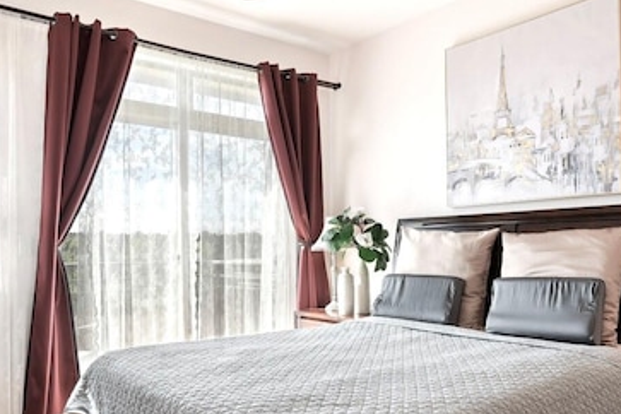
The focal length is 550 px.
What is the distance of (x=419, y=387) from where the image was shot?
167cm

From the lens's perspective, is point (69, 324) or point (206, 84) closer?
point (69, 324)

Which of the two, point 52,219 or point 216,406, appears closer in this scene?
point 216,406

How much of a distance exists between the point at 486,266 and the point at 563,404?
1.36m

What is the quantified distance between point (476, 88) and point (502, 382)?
221cm

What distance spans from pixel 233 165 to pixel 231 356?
6.24ft

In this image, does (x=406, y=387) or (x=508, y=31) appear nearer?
(x=406, y=387)

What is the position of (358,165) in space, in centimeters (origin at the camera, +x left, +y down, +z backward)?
(-36, -32, -433)

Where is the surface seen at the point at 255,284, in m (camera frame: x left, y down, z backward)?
(0.39, 0.55, -3.84)

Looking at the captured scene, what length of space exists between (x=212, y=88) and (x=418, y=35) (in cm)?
147

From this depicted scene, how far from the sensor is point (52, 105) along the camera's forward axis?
2962 mm

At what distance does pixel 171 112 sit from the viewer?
353 centimetres

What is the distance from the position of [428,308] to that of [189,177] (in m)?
1.70

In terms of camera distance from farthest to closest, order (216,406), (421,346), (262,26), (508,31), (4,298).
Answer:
1. (262,26)
2. (508,31)
3. (4,298)
4. (421,346)
5. (216,406)

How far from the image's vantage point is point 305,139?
418cm

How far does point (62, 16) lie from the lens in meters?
3.03

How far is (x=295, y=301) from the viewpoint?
409 centimetres

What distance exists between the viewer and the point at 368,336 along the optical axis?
2673 mm

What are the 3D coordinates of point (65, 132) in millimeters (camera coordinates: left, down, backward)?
(1342, -404, -2978)

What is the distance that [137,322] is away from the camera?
3267mm

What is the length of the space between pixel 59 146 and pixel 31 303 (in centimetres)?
87

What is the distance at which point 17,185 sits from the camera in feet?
9.52

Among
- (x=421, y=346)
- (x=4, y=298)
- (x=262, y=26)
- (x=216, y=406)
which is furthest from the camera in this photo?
(x=262, y=26)
